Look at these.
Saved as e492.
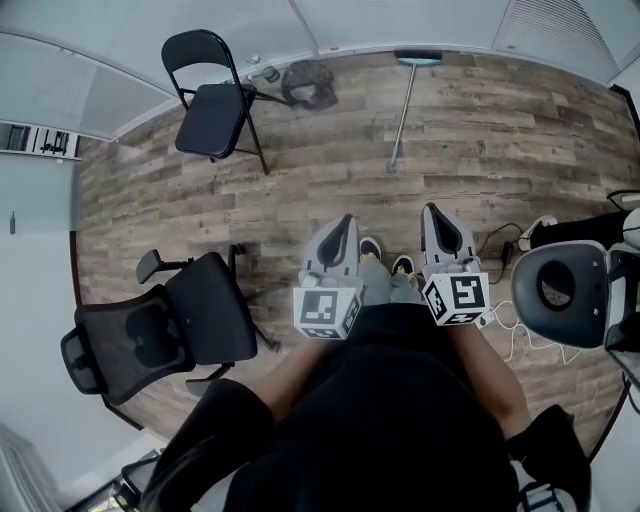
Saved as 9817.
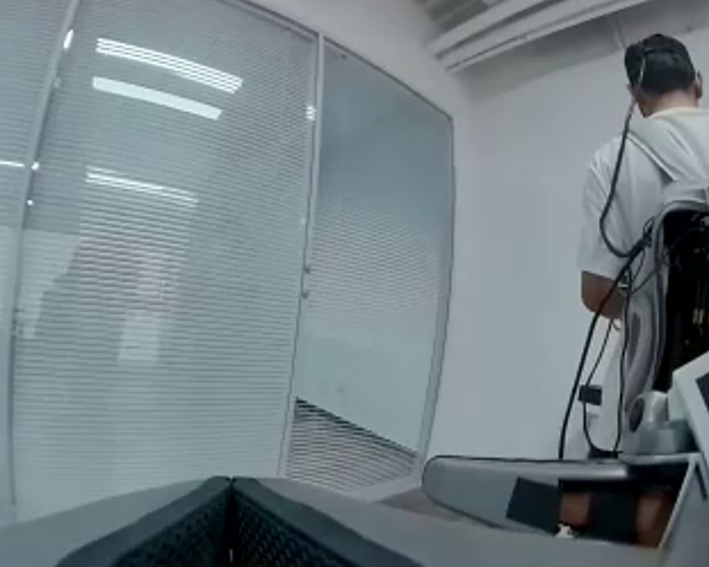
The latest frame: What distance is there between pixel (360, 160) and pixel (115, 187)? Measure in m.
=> Around 1.17 metres
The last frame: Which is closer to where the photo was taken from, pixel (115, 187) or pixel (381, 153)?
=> Pixel (115, 187)
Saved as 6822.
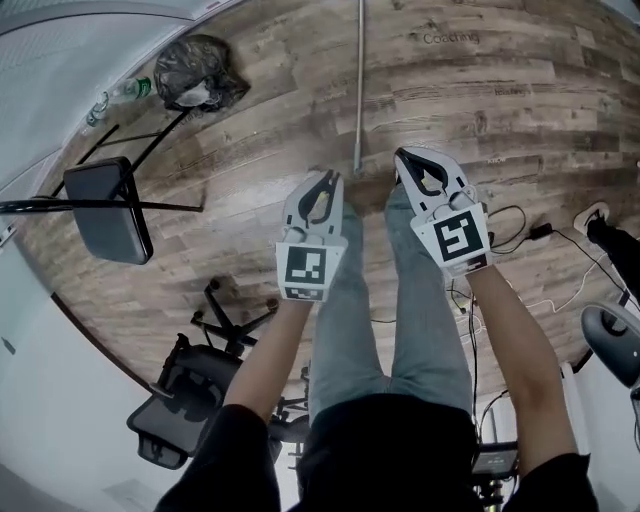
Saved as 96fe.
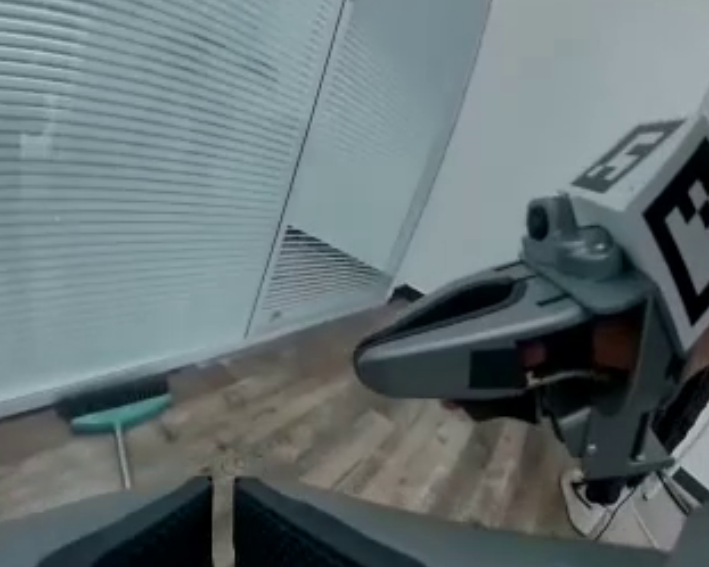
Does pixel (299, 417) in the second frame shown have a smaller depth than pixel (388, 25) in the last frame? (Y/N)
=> N
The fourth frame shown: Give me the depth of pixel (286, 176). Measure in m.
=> Around 0.90 metres
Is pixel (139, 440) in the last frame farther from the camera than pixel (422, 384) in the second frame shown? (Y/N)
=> N
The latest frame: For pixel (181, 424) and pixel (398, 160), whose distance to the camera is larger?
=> Pixel (398, 160)
